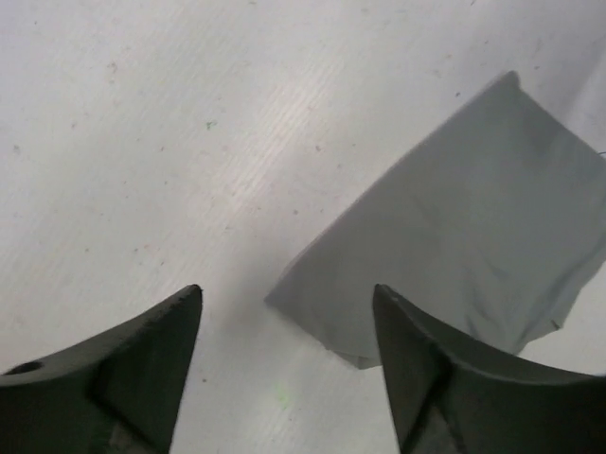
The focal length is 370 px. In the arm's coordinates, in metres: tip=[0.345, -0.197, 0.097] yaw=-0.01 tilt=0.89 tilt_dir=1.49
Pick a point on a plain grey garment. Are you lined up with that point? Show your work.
Plain grey garment: pixel (483, 226)
Where the gripper would land, going straight down: (281, 274)
Offset right in the image ~ 0.138 m
Offset up in the image ~ 0.032 m
Image right, in the arm's axes = (cos(yaw), sin(yaw)) = (cos(-0.01), sin(-0.01)) = (1.000, -0.010)
Image up, in the arm's axes = (-sin(yaw), cos(yaw)) = (0.010, 1.000)
Move = offset right * image right + offset up * image up = 0.138 * (1.000, -0.010) + 0.032 * (0.010, 1.000) = (0.138, 0.031) m
Target = tip + move = (0.345, -0.197) + (0.138, 0.031) = (0.483, -0.166) m
Distance to move = sqrt(0.138**2 + 0.031**2) = 0.141 m
Lined up (within 0.02 m)? 0.141 >= 0.02, so no
